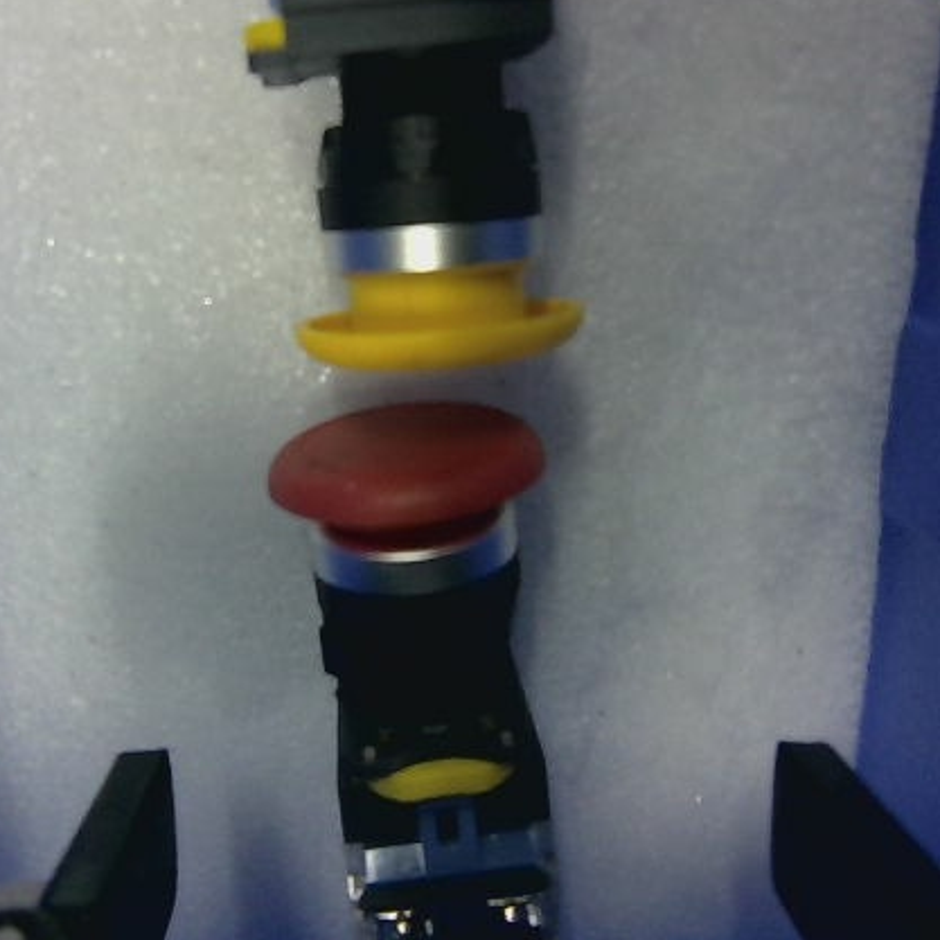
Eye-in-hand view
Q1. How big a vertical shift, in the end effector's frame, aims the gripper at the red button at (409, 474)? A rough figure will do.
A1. Up by 5 cm

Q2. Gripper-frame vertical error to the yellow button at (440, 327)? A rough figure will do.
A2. Up by 7 cm

